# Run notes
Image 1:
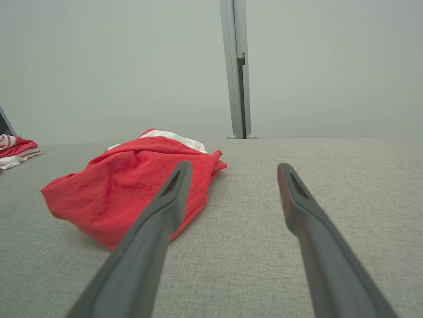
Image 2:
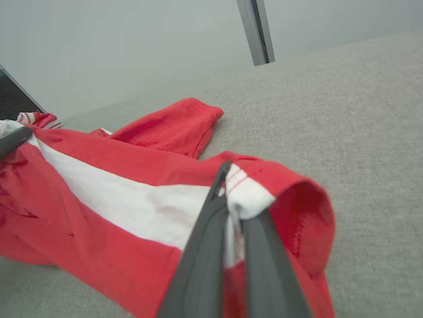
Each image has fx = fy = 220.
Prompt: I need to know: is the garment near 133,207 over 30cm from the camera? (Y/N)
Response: N.

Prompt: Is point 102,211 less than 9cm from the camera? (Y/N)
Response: N.

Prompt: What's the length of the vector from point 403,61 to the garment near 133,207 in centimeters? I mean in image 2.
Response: Approximately 30.6cm.

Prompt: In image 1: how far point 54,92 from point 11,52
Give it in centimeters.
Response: Approximately 19.1cm.

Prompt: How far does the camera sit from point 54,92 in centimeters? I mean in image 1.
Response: Approximately 84.6cm.

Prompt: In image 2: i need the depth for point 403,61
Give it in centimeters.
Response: Approximately 20.7cm.

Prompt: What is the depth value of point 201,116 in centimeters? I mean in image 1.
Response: Approximately 74.1cm.

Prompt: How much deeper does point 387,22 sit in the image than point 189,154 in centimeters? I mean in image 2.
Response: Approximately 24.9cm.

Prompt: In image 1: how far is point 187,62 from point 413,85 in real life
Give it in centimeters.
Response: Approximately 65.5cm.

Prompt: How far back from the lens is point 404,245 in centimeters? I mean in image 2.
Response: Approximately 10.1cm.

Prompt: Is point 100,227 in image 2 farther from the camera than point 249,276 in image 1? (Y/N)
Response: N.

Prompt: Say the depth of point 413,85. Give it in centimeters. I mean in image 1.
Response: Approximately 52.1cm.

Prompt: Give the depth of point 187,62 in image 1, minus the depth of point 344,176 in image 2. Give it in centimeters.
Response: 52.2cm.

